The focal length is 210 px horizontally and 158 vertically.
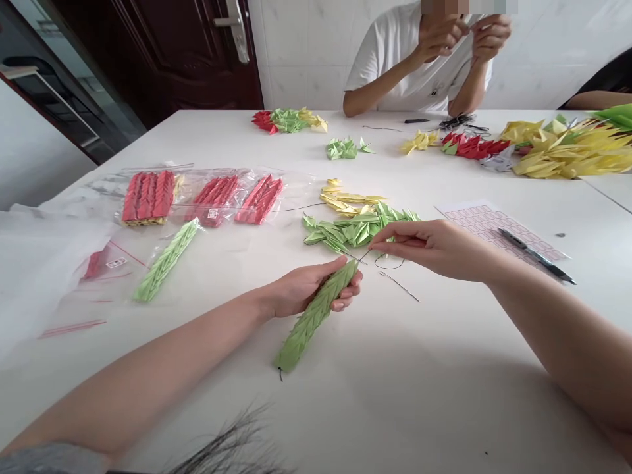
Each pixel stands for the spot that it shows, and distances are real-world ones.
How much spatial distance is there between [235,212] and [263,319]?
0.270 m

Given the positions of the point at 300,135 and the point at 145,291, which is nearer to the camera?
the point at 145,291

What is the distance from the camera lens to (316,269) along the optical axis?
23.4 centimetres

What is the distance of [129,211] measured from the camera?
14.30 inches

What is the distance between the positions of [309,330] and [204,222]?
30.4cm

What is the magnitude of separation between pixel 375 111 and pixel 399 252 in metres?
0.967

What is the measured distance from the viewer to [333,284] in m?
0.249

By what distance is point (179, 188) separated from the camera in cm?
43.6

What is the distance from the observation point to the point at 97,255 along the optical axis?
33.0 centimetres

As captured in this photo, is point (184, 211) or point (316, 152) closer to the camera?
point (184, 211)

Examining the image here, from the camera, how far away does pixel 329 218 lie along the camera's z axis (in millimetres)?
404

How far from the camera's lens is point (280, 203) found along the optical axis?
1.420 feet

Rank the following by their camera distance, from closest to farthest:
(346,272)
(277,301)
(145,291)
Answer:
1. (277,301)
2. (346,272)
3. (145,291)

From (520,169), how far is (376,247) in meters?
0.593

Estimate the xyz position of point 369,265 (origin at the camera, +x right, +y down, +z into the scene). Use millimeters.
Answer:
(85, 62, 341)

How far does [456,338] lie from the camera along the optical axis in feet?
0.907

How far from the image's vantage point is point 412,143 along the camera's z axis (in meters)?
0.625

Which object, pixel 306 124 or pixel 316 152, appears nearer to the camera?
pixel 316 152

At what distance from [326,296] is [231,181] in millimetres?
387

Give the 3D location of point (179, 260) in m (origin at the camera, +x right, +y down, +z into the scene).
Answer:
(-0.230, 0.053, 0.334)

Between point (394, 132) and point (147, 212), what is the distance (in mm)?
768

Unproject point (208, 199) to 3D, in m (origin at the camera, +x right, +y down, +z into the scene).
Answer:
(-0.220, -0.100, 0.409)

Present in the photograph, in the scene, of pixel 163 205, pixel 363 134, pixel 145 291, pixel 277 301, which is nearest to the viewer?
pixel 277 301
